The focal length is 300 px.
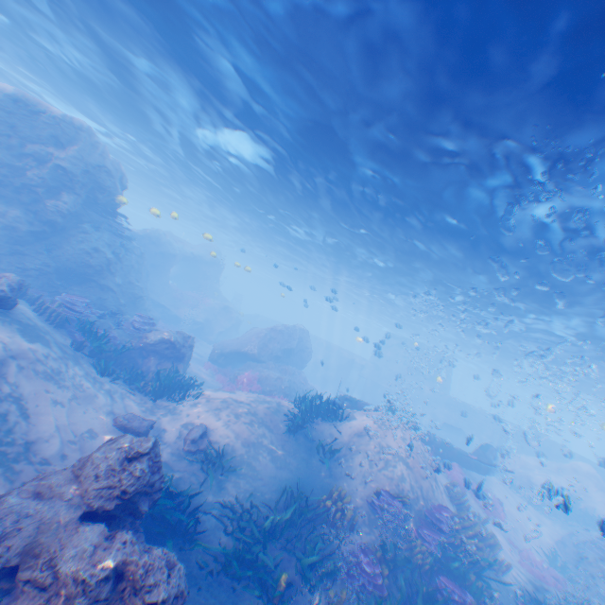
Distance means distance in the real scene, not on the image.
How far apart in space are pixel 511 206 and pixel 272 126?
9812 millimetres

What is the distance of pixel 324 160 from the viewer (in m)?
13.4

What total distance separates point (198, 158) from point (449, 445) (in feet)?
78.0

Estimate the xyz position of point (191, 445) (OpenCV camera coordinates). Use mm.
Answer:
(-3629, 4679, 9883)

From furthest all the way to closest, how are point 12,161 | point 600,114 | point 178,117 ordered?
point 178,117, point 12,161, point 600,114

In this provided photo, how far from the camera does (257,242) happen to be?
118 ft

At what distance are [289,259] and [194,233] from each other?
25.3 m

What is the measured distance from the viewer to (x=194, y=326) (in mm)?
30359

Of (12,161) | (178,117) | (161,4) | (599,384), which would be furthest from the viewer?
(599,384)

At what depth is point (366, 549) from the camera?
8.25m

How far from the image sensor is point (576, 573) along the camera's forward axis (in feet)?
54.9

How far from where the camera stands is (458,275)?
18484 mm

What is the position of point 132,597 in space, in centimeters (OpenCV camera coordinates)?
(-251, 437, 447)

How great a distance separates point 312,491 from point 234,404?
4.40 meters

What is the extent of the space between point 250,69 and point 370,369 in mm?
33797

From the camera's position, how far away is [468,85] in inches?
295

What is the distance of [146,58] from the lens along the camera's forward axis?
12352mm

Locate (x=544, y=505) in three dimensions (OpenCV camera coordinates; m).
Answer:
(17.67, 14.78, 22.05)

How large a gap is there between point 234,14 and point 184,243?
2688 centimetres

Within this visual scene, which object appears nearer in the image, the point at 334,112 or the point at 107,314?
the point at 334,112

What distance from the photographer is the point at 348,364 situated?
3759 cm

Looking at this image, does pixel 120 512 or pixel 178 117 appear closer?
pixel 120 512
